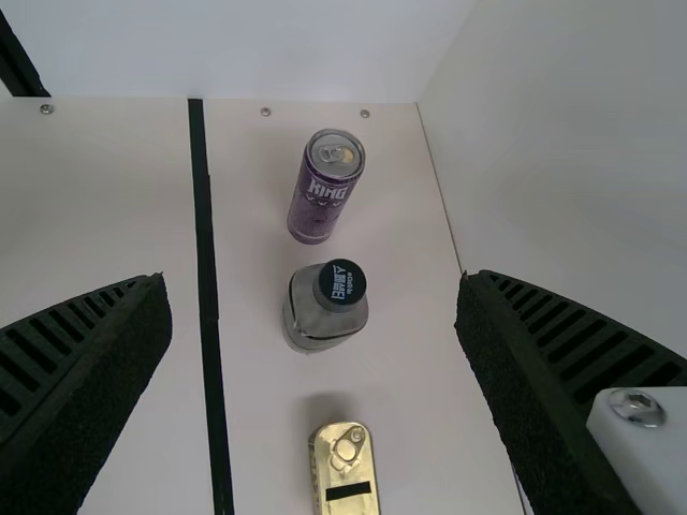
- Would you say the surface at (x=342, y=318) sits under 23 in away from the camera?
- yes
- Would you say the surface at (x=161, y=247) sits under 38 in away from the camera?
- yes
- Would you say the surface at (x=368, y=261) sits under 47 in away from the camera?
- yes
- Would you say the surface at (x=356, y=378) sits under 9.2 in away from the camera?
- no
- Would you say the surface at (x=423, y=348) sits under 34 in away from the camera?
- yes
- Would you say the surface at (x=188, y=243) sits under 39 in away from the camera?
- yes
